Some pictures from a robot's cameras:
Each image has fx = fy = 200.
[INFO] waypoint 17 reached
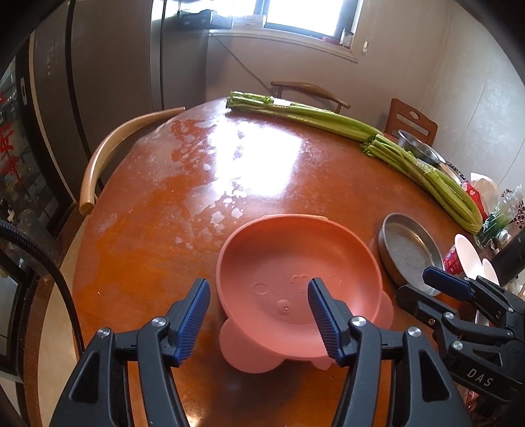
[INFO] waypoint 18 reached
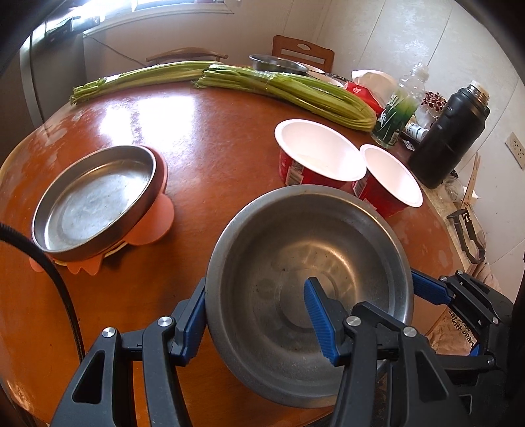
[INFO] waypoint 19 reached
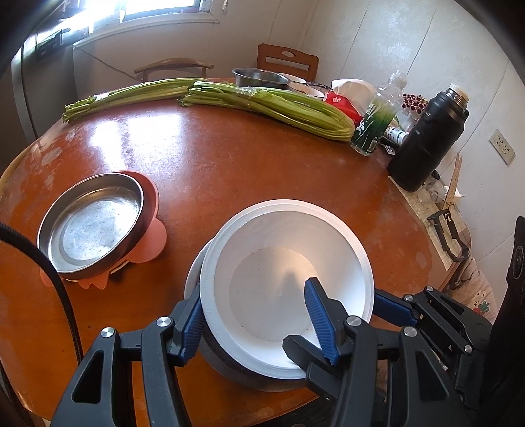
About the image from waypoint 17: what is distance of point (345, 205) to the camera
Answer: 276 mm
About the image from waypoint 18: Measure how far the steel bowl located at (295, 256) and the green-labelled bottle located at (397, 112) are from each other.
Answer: 394 mm
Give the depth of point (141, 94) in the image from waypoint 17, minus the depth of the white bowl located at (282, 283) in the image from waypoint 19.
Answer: 367 mm
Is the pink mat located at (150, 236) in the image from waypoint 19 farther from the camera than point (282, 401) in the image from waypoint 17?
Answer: yes
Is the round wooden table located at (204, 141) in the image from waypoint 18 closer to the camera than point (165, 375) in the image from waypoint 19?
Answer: no
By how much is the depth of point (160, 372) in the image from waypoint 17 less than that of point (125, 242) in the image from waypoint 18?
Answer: 75 mm
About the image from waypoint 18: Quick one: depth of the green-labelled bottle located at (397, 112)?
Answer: 292 mm
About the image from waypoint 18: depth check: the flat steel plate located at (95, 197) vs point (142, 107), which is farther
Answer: point (142, 107)
